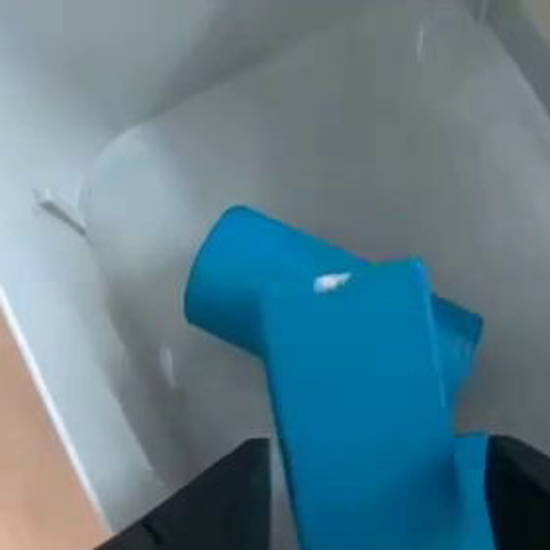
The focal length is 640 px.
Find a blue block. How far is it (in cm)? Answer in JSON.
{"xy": [384, 480], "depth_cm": 10.6}
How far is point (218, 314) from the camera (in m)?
0.142
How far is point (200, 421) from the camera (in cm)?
16.5
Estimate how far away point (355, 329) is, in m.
0.108
